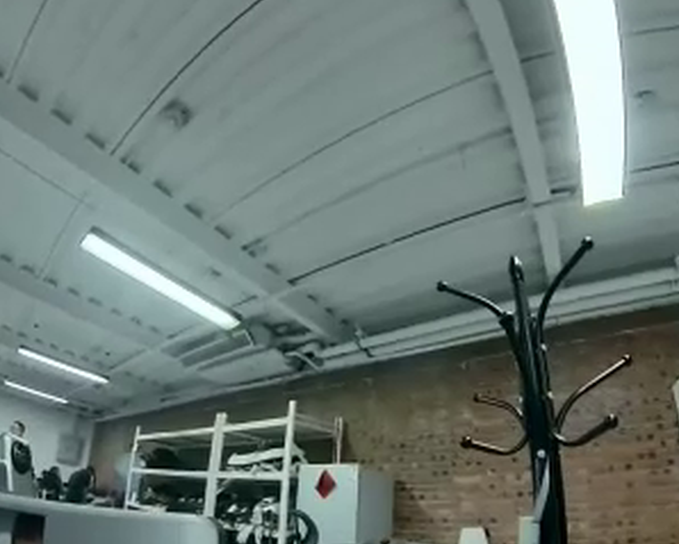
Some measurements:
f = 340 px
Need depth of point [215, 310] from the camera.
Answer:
2.46 m.
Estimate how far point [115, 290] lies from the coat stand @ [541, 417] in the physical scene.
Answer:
3.55 m.
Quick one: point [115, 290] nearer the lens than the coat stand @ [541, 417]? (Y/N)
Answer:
N.
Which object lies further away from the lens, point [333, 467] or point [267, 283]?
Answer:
Point [267, 283].
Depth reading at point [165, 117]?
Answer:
1.73 m.
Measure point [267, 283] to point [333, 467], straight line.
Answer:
1.44 m.
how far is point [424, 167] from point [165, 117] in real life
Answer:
1.35 m.
